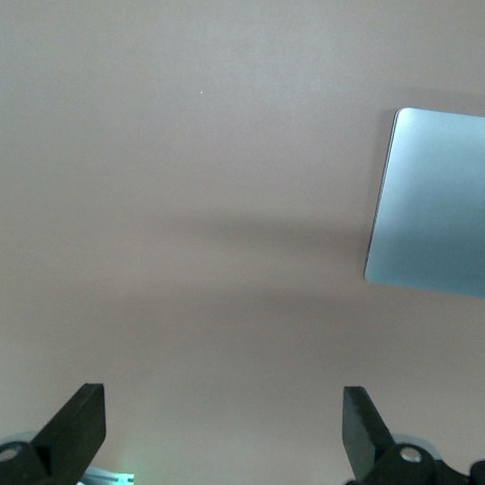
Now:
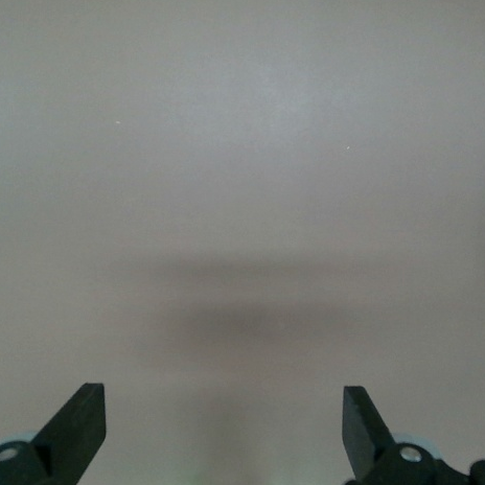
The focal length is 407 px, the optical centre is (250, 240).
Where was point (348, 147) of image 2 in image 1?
[198, 92]
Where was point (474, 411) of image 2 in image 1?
[329, 410]
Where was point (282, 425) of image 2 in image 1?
[120, 402]
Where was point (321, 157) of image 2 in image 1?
[165, 101]
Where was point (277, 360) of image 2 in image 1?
[114, 331]
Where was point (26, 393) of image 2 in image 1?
out of view
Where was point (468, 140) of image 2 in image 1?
[342, 96]
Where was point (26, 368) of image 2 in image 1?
out of view
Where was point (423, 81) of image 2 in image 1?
[292, 15]
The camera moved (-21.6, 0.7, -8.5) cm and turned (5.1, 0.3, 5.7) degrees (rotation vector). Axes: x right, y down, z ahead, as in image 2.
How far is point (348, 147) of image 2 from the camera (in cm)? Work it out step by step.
In image 1: (198, 92)
Lens distortion: small
Corrected for the turn = (198, 92) rotated by (-5.1, -0.3, -5.7) degrees = (185, 137)
Shift in x = 185 - 348 = -163 px
Pixels from centre = 185 - 250 = -65 px
Depth = (focal length * move right - pixels from centre * move ahead) / shift = (407 * (-21.6) - (-65) * (-8.5)) / (-163) = (-8791.2 - 552.5) / (-163) = -9343.7 / (-163) = 57.3 cm
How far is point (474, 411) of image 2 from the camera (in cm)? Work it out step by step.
In image 1: (329, 410)
Lens distortion: small
Corrected for the turn = (329, 410) rotated by (-5.1, -0.3, -5.7) degrees = (349, 445)
Shift in x = 349 - 474 = -125 px
Pixels from centre = 349 - 250 = 99 px
Depth = (focal length * move right - pixels from centre * move ahead) / shift = (407 * (-21.6) - 99 * (-8.5)) / (-125) = (-8791.2 - (-841.5)) / (-125) = -7949.7 / (-125) = 63.6 cm
